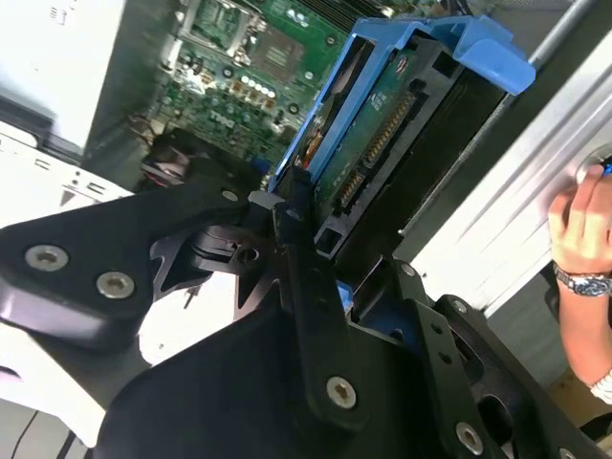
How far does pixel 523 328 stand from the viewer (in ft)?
5.871

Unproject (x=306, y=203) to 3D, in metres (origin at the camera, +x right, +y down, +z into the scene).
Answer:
(0.001, -0.009, 0.137)

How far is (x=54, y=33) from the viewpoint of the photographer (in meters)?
0.232

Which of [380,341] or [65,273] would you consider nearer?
[65,273]

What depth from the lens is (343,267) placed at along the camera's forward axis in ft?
0.423

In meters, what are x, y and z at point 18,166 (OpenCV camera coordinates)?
(-0.207, -0.044, 0.271)

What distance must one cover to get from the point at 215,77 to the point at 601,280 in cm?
52.8

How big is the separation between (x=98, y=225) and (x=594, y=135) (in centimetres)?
52.7

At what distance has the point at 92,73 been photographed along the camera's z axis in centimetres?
24.5

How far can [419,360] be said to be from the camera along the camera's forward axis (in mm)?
82

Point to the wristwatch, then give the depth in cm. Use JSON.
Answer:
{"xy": [585, 283], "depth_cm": 49.1}

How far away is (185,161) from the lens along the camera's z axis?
0.319m

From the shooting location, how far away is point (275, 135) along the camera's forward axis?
410 mm

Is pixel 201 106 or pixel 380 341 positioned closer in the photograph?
pixel 380 341

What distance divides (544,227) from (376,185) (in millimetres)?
478

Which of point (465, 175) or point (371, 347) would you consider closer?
point (371, 347)

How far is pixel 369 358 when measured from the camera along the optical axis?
8.2 cm

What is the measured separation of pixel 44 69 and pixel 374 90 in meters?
0.228
